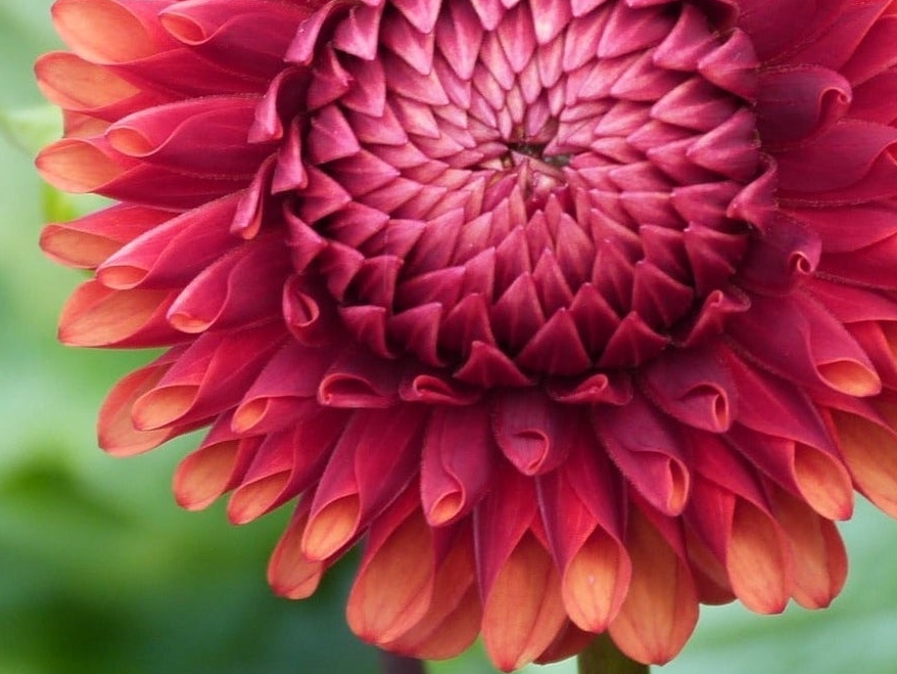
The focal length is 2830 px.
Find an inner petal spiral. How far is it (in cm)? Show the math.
Location: (520, 155)
Edge pixels: (285, 204), (751, 97)
Apparent size = √((751 - 285)² + (204 - 97)²) = 478 px
True size ≈ 4.7 cm
Depth = focal length × true size / apparent size = 2830 × 4.7 / 478 = 27.8 cm
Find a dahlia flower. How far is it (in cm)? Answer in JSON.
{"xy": [554, 137], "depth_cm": 27.8}
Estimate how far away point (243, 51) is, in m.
0.279
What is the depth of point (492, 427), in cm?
27.3
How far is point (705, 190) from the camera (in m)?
0.274
